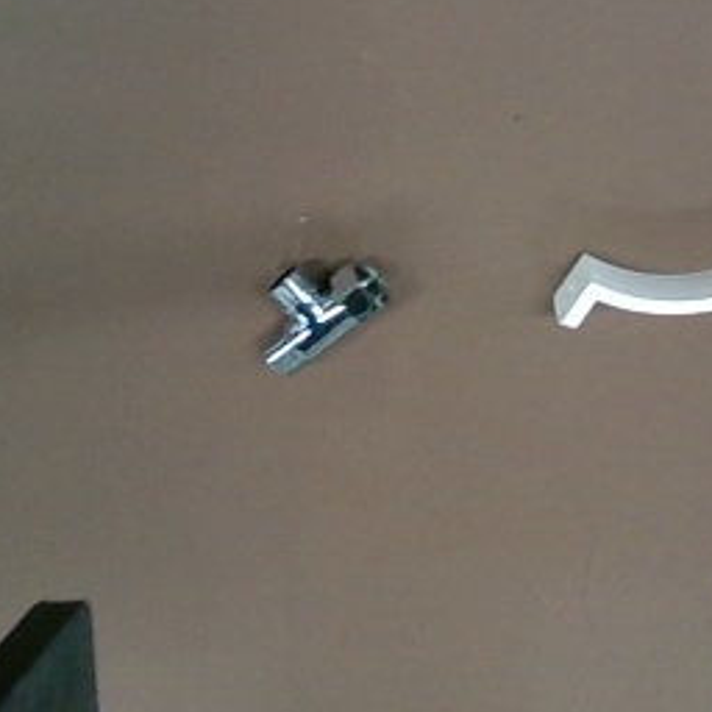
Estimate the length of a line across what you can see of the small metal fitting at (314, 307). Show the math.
Physical span ≈ 3.5 cm
Edge pixels: (288, 270), (337, 338)
Span in pixels = sqrt((337 - 288)^2 + (338 - 270)^2) = 84 px
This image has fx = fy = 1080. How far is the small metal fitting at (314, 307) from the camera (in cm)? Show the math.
Depth = focal length * physical span / span in pixels = 1080 * 3.5 / 84 = 45.0 cm
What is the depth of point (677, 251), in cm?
46.5
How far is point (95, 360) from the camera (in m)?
0.468
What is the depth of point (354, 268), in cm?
45.3
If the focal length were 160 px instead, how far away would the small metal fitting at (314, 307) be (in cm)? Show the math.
Depth = focal length * physical span / span in pixels = 160 * 3.5 / 84 = 6.7 cm
